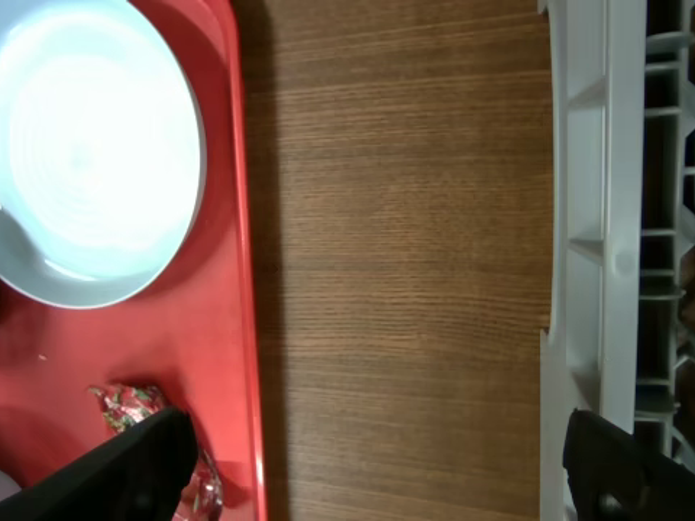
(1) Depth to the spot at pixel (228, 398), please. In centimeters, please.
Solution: 29.8 cm
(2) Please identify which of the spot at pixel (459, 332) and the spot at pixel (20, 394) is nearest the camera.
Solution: the spot at pixel (459, 332)
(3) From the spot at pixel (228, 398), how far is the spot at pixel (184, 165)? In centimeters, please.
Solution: 14.4 cm
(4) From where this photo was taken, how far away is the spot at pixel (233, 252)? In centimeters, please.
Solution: 28.0 cm
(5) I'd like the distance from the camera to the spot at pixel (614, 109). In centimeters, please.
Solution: 12.5 cm
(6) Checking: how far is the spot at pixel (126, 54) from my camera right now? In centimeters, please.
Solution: 27.3 cm
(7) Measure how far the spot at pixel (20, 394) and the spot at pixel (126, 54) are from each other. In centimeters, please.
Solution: 24.8 cm
